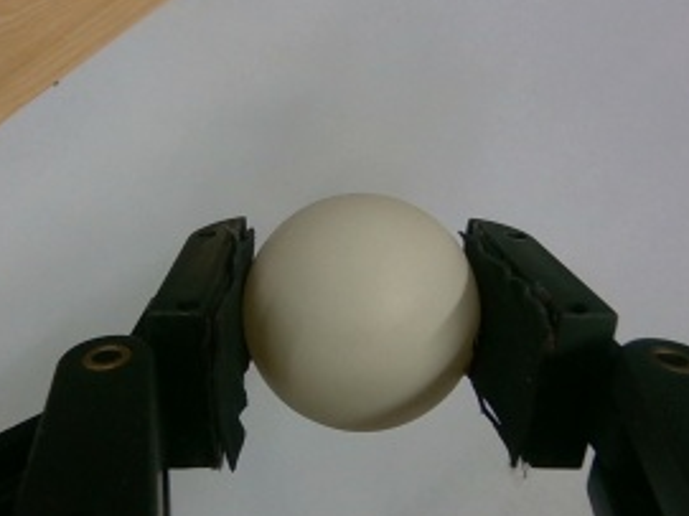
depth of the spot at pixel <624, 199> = 11.5 inches
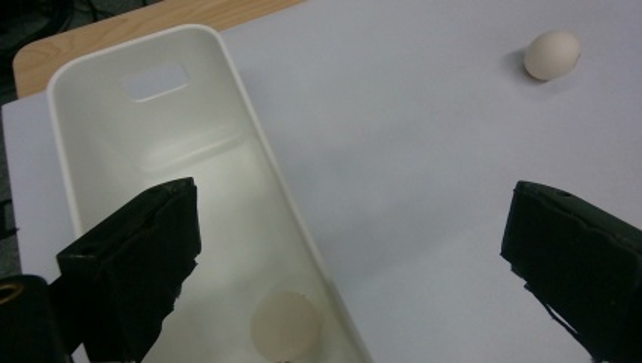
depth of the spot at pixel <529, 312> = 8.6 inches
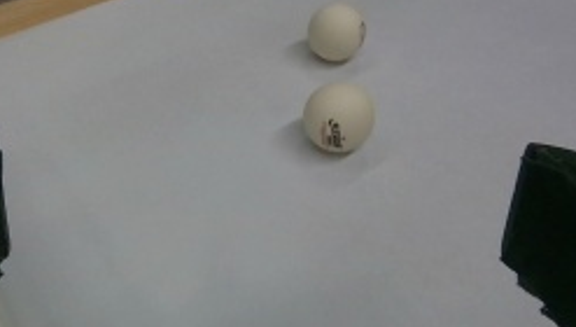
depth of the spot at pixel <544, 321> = 9.6 inches
